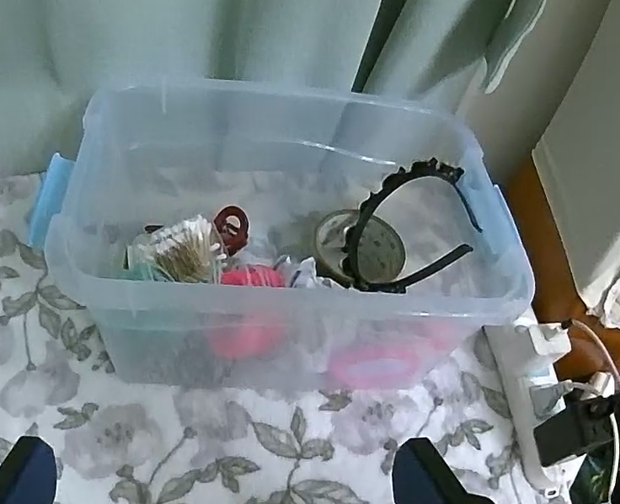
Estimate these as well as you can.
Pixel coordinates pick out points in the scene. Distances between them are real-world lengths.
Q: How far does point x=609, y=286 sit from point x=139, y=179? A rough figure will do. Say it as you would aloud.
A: Seventeen inches.
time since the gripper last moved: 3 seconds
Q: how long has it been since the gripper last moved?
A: 3 seconds
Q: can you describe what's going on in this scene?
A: a clear plastic bin with blue handles sits on a floral cloth in front of a pale green curtain. inside are small items like cotton swabs, a black headband, a round tin-like object and some pink things. a white power strip with plugs in it is off to the right.
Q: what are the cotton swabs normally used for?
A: they're normally used for gentle cleaning or for applying things like makeup or ointment.
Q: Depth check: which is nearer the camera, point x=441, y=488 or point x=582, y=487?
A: Point x=441, y=488.
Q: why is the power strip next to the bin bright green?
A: it isn't green, the power strip is white.
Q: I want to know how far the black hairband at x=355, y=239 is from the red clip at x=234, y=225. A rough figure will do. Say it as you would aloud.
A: Five inches.
